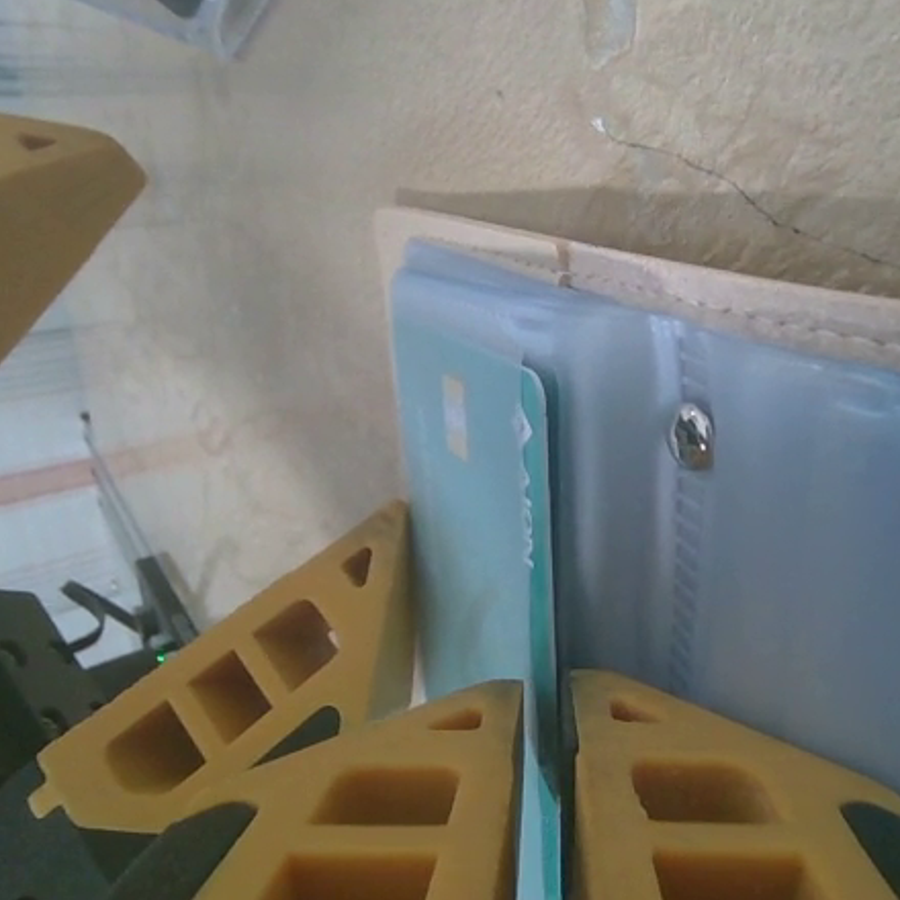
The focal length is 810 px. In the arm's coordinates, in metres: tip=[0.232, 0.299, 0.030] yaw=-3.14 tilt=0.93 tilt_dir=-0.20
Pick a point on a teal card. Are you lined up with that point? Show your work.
Teal card: at (532, 528)
Spot straight below the gripper: (549, 711)
Offset right in the image: about -0.006 m
Offset up in the image: about 0.021 m
Image right, in the arm's axes = (cos(yaw), sin(yaw)) = (cos(-3.14), sin(-3.14)) = (-1.000, -0.002)
Image up, in the arm's axes = (-sin(yaw), cos(yaw)) = (0.002, -1.000)
Move = offset right * image right + offset up * image up = -0.006 * (-1.000, -0.002) + 0.021 * (0.002, -1.000) = (0.006, -0.021) m
New position = tip + move = (0.232, 0.299) + (0.006, -0.021) = (0.238, 0.278) m
Length of the move = sqrt(0.006^2 + (-0.021)^2) = 0.022 m
Lined up (within 0.02 m)? 0.022 >= 0.02, so no
